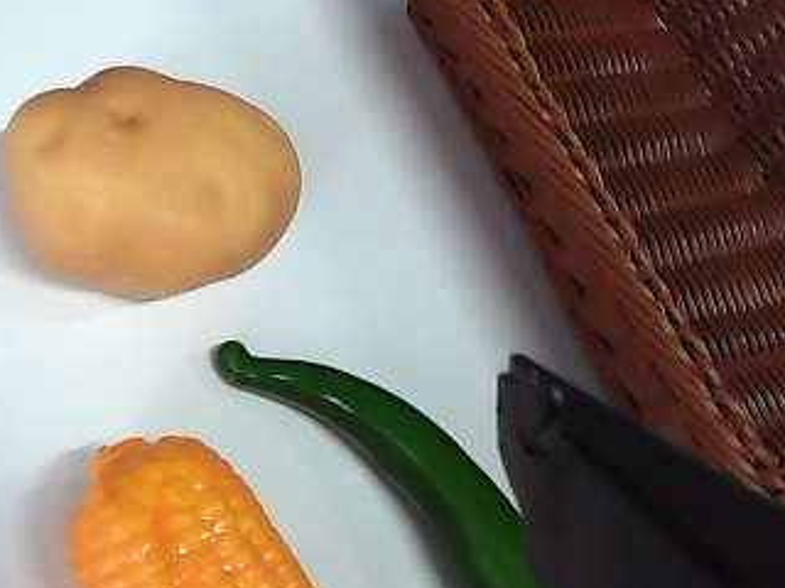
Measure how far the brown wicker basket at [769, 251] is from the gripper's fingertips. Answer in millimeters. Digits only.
361
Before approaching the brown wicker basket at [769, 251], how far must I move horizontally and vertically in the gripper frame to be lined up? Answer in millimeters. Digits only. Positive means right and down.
(204, 107)
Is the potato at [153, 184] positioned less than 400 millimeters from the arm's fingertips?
yes
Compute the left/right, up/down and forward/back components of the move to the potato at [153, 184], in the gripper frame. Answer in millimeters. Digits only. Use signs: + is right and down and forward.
(-23, 36, 166)
